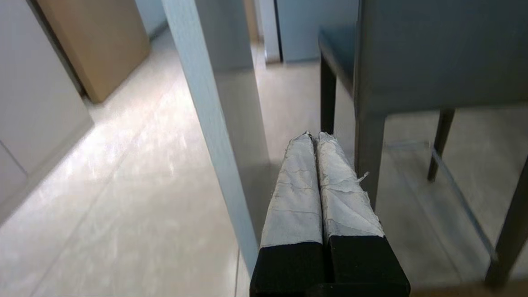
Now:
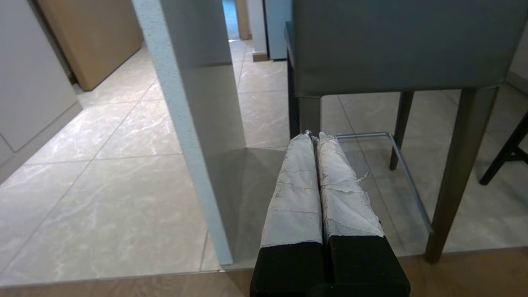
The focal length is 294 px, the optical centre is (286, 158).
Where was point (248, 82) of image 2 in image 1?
[263, 87]
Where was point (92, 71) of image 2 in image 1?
[101, 82]
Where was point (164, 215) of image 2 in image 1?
[189, 242]
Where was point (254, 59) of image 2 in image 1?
[267, 63]
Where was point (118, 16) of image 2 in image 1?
[125, 25]
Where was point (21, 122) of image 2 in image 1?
[33, 144]
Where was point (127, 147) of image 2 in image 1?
[143, 165]
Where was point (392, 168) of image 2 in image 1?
[431, 179]
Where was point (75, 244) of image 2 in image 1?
[97, 278]
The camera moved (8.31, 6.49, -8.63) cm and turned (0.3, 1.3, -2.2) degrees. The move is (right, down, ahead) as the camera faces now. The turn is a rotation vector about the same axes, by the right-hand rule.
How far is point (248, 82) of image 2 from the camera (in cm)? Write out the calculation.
Match in image 1: (263, 87)
Lens distortion: small
With the camera's turn undone = (263, 87) rotated by (-0.3, -1.3, 2.2) degrees = (259, 88)
Parallax in x = 259 - 248 = 11 px
Pixels from centre = 259 - 286 = -27 px
Depth = (focal length · move right - pixels from centre · move ahead) / parallax = (294 · 8.31 - (-27) · (-8.63)) / 11 = (2443.14 - 233.01) / 11 = 2210.13 / 11 = 200.9 cm
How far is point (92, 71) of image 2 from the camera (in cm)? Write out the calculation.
Match in image 1: (101, 82)
Lens distortion: small
With the camera's turn undone = (101, 82) rotated by (-0.3, -1.3, 2.2) degrees = (95, 75)
Parallax in y = 75 - 71 = 4 px, too small to triangulate
Depth by eye ≈ 201.7 cm
